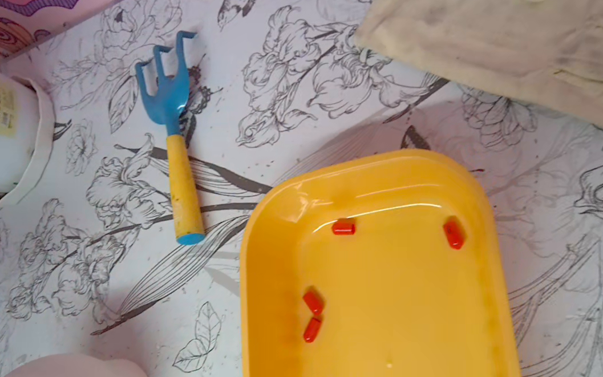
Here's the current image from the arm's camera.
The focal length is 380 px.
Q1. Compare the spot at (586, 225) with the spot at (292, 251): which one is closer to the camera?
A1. the spot at (586, 225)

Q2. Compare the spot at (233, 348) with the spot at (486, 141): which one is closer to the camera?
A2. the spot at (486, 141)

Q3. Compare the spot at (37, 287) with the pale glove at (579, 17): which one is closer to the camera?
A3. the pale glove at (579, 17)

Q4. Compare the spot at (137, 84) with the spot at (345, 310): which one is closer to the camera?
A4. the spot at (345, 310)

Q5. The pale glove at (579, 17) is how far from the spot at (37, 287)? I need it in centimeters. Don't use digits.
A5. fifty-eight centimetres

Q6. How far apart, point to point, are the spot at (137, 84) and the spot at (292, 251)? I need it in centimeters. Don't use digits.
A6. twenty-eight centimetres

